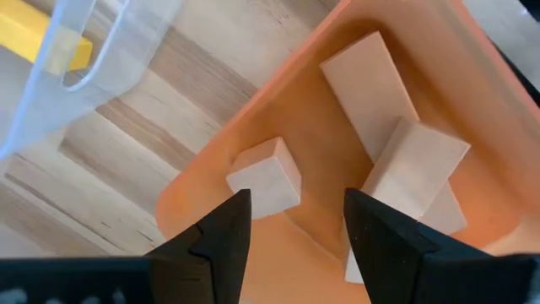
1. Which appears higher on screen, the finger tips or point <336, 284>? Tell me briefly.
The finger tips are higher in the image.
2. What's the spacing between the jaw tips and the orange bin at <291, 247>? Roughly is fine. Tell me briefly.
That's about 10 cm.
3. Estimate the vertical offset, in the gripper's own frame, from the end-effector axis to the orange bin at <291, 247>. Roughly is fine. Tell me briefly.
Go 7 cm down.
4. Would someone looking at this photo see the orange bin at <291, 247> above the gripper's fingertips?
No.
